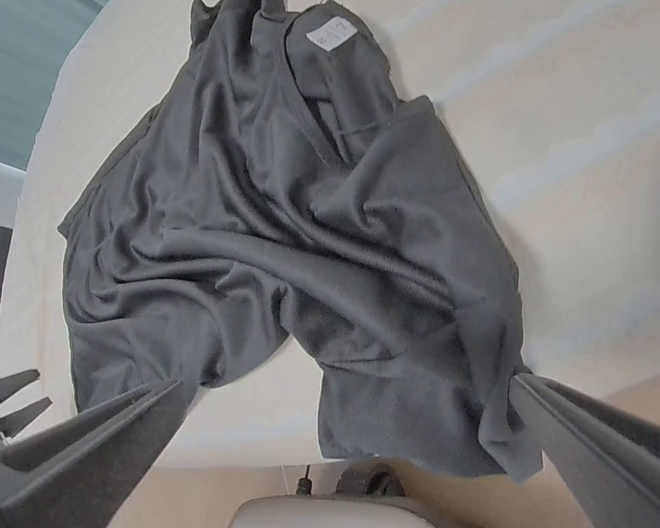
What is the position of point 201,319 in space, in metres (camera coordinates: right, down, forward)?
(-0.094, 0.042, 0.257)

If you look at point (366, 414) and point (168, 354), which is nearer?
point (366, 414)

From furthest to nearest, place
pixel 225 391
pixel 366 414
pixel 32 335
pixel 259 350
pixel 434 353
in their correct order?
pixel 32 335
pixel 225 391
pixel 259 350
pixel 366 414
pixel 434 353

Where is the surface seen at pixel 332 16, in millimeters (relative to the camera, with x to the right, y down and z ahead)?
(1, -168, 209)

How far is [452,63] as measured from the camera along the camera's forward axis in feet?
0.62

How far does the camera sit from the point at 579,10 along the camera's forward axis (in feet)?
0.48

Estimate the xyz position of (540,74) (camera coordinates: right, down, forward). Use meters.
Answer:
(0.116, -0.100, 0.158)

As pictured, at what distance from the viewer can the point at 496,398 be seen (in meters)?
0.14

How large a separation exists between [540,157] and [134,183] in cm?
38.6

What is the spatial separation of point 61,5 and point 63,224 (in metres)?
1.53

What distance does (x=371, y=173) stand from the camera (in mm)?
187

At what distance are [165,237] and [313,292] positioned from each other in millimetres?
175

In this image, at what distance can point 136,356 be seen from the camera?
30.6 centimetres

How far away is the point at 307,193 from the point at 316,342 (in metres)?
0.09

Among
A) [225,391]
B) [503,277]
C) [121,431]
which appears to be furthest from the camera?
[225,391]

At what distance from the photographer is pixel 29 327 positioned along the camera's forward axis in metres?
0.59

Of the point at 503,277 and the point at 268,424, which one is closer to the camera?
the point at 503,277

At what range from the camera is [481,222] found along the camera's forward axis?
15.1cm

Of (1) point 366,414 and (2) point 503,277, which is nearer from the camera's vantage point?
(2) point 503,277

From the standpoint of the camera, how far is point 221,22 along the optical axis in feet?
1.00

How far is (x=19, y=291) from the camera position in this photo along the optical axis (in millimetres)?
690

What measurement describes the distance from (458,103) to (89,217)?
50.5 centimetres
